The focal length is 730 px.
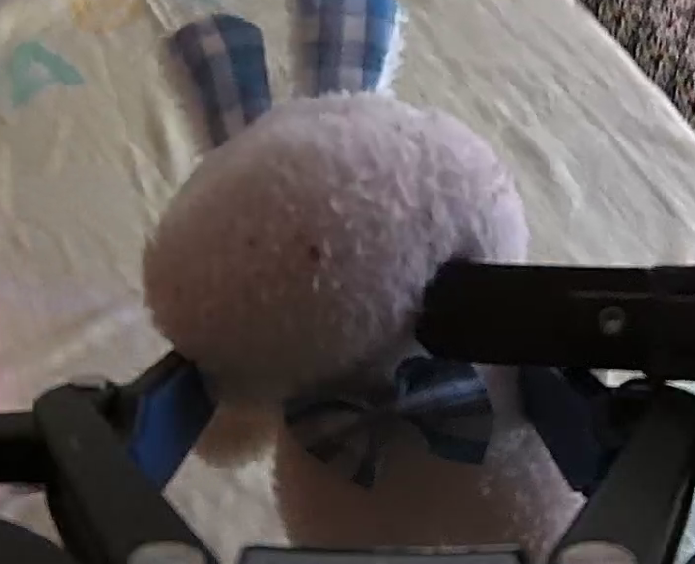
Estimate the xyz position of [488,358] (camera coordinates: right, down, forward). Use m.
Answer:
(0.023, 0.013, 0.119)

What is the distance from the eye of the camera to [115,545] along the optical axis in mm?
67

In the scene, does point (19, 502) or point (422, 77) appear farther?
point (422, 77)

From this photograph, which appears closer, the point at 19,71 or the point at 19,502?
the point at 19,502

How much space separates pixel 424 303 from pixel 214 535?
142mm

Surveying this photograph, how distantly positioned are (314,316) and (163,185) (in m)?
0.175

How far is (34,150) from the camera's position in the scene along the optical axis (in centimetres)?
27.9

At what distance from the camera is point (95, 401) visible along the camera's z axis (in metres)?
0.105

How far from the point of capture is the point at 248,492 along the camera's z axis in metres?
0.236

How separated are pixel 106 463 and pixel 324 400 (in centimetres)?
5.8

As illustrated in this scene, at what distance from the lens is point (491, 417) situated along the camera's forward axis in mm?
125

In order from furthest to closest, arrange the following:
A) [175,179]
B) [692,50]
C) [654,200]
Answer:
[692,50], [654,200], [175,179]

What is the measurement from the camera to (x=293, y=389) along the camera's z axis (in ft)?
0.439

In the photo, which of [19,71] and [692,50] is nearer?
[19,71]

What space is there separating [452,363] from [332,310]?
2.3 cm

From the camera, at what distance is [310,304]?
126mm

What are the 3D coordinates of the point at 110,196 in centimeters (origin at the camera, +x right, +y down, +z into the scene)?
(-9.4, -3.2, 27.7)

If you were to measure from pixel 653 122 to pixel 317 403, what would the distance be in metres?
0.273

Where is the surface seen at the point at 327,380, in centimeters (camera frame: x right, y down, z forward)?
(-0.4, 1.8, 13.1)

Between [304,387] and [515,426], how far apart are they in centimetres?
3.9

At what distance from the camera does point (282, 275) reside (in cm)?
12.7

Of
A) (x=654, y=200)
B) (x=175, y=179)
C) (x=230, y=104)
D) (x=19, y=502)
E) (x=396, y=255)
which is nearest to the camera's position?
(x=396, y=255)

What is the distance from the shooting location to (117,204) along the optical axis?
0.904 ft
